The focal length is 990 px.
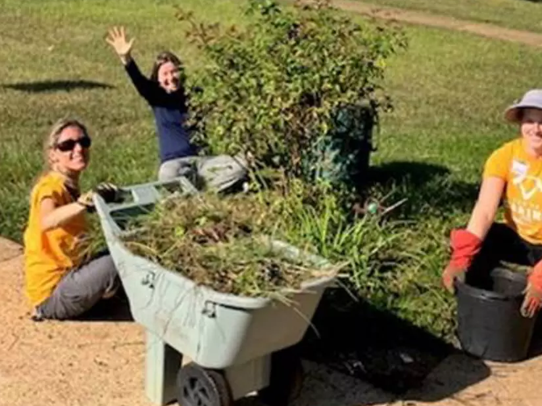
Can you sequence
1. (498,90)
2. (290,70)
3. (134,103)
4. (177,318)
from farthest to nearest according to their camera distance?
(498,90)
(134,103)
(290,70)
(177,318)

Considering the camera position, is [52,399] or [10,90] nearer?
[52,399]

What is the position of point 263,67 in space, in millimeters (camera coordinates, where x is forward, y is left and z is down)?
(4615, 35, -629)

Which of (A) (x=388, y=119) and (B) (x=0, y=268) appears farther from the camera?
(A) (x=388, y=119)

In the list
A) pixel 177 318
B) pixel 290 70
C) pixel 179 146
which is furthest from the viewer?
pixel 179 146

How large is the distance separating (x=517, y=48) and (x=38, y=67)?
640 centimetres

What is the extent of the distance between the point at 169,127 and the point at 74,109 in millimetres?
2728

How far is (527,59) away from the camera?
40.0 ft

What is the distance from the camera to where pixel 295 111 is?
4632mm

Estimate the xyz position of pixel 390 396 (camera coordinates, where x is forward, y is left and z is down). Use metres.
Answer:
(4.15, -0.50, 0.81)

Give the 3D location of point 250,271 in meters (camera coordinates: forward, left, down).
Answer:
(3.49, 0.07, 0.24)

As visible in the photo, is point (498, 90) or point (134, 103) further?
point (498, 90)

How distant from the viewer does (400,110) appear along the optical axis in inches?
355

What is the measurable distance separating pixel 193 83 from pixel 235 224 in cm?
123

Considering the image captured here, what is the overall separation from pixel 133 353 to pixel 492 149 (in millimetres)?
4326

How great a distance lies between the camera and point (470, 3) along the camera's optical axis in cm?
1822

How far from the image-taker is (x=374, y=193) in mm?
6025

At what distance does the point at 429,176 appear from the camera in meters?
6.96

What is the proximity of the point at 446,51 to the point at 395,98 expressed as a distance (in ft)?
10.2

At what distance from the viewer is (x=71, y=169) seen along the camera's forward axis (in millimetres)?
4436

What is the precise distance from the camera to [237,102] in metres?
4.67

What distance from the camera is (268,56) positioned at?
4651 mm

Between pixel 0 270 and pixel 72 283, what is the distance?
785mm
